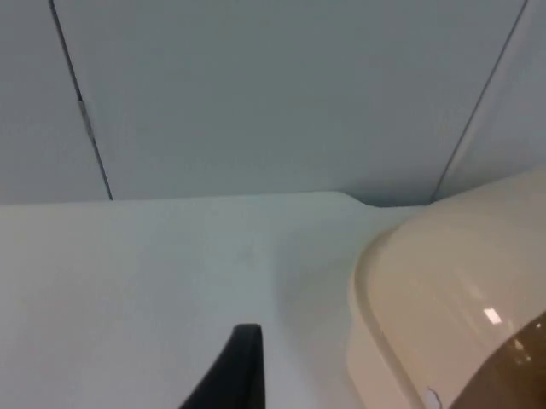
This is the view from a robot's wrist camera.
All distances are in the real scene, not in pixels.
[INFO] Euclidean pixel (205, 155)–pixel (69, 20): 194 mm
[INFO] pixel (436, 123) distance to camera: 574 mm
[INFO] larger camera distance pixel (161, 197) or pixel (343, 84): pixel (161, 197)
